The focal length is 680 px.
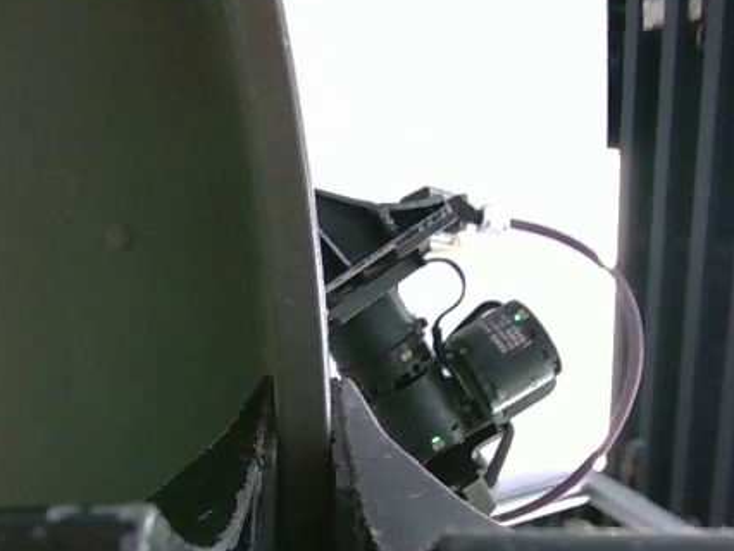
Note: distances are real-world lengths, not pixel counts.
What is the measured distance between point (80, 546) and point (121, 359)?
0.488 feet

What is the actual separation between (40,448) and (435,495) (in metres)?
0.134

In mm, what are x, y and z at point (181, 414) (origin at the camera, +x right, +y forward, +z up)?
(-48, 169, -36)

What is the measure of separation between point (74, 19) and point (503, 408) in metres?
0.341

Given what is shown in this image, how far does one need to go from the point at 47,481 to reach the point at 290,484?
3.99 inches

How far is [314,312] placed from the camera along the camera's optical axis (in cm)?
11.2

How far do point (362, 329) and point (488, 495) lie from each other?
0.473 ft

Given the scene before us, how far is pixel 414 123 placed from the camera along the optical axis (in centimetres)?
76.9

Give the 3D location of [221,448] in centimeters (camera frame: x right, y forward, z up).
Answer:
(-2.2, 9.9, -2.6)

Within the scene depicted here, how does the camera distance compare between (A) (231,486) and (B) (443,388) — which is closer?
(A) (231,486)

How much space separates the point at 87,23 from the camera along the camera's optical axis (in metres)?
0.171

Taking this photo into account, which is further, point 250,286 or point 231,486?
point 250,286

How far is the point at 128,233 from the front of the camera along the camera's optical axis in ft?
0.569

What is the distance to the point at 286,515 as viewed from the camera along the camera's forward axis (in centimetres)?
10.8

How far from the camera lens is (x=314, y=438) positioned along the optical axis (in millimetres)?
110

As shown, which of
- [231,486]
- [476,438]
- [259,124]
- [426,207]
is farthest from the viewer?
[476,438]

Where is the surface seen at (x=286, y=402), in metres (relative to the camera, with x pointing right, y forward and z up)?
(-0.013, 0.111, -0.021)

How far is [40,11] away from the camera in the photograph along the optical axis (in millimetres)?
172

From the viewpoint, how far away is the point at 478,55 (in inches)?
30.96

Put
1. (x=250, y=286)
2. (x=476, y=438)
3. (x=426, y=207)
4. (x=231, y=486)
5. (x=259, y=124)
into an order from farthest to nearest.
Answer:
(x=476, y=438)
(x=426, y=207)
(x=250, y=286)
(x=259, y=124)
(x=231, y=486)

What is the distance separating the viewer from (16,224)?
0.177 m

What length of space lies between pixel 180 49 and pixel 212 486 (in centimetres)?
12.2

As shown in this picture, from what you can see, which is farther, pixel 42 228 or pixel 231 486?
pixel 42 228
